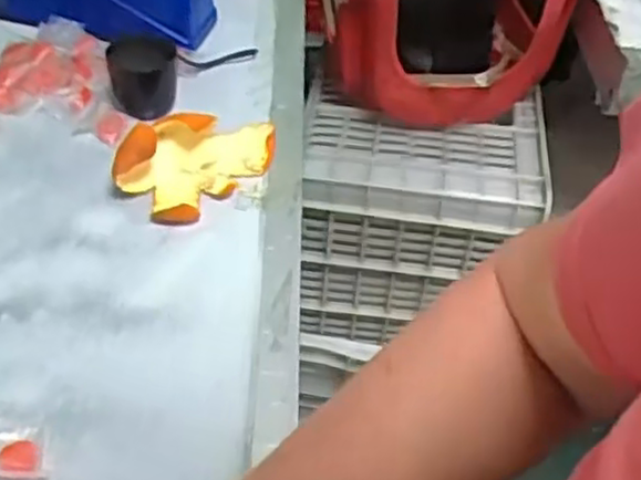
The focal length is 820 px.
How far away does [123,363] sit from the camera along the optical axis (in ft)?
1.541

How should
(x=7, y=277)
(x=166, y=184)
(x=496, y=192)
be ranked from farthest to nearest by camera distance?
(x=496, y=192)
(x=166, y=184)
(x=7, y=277)

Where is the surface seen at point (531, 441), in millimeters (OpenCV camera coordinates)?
(94, 90, 364)

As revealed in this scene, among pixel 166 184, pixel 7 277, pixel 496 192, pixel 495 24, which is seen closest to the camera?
pixel 7 277

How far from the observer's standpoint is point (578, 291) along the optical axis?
30.1cm

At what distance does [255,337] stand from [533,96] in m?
0.565

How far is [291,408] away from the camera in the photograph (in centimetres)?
46.1

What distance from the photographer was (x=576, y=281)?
303mm

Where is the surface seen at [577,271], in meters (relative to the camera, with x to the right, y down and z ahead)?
(0.095, 0.012, 0.302)

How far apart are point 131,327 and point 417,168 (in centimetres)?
43.7

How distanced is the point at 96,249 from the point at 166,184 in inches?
2.80

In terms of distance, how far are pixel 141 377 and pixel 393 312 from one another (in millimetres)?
533

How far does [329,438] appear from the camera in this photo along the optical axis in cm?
34.7

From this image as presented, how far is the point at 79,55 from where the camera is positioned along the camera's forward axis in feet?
2.203

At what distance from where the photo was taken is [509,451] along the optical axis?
36.2 centimetres

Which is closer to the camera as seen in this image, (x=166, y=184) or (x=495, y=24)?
(x=166, y=184)

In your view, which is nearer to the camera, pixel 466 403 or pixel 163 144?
pixel 466 403

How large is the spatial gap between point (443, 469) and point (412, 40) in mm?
723

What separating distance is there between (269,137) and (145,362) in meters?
0.214

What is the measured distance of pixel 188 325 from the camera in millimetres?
496

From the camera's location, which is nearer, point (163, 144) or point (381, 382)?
point (381, 382)

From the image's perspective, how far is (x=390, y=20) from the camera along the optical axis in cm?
78.5

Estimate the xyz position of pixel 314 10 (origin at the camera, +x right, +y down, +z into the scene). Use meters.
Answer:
(-0.007, -0.292, 1.039)
